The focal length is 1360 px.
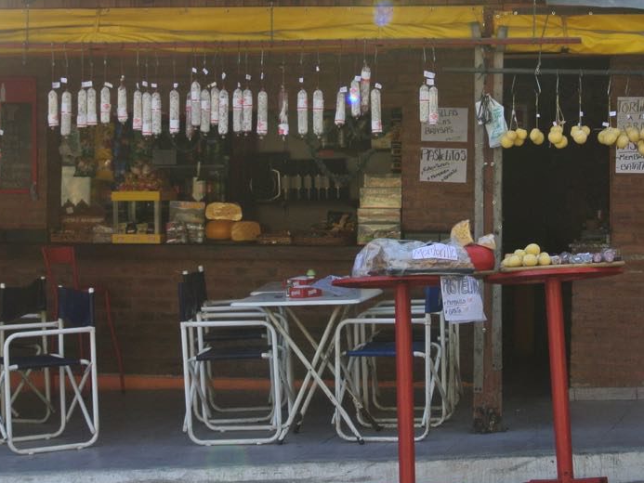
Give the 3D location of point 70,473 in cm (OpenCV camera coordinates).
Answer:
(-150, 138, 809)

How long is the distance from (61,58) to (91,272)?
194 centimetres

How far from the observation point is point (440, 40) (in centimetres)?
848

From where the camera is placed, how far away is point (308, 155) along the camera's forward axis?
11.4 m

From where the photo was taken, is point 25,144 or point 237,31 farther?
point 25,144

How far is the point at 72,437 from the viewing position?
936 cm

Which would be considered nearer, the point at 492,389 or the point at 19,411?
the point at 492,389

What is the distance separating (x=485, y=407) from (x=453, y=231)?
1.73m

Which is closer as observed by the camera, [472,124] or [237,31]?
[237,31]

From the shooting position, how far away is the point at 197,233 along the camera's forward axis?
11.1m

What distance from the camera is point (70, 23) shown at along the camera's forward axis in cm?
882

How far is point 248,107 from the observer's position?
8633 millimetres

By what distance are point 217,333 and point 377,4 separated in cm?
289

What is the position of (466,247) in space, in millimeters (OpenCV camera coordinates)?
(787, 32, 7389)

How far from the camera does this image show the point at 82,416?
33.9ft

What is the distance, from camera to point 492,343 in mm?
8791

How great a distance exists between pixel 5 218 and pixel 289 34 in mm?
3729

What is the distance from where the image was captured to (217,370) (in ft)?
36.1

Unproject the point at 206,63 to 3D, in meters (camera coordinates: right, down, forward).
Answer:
(-0.89, -1.38, 10.48)

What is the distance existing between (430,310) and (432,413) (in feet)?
3.82

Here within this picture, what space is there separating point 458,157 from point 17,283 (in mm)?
3781
